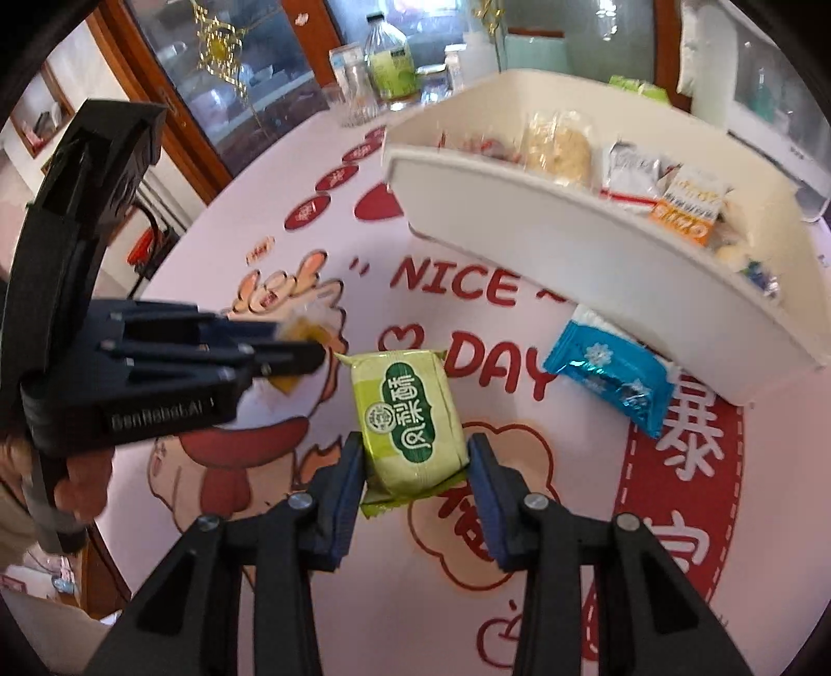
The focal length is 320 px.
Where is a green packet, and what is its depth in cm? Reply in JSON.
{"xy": [414, 440], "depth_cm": 10.6}
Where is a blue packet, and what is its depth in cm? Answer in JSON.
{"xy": [592, 350], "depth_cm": 15.2}
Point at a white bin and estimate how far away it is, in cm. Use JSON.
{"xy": [662, 287], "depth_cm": 11.7}
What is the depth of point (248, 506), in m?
0.176
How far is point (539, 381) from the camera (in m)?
0.172
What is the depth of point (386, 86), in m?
0.397
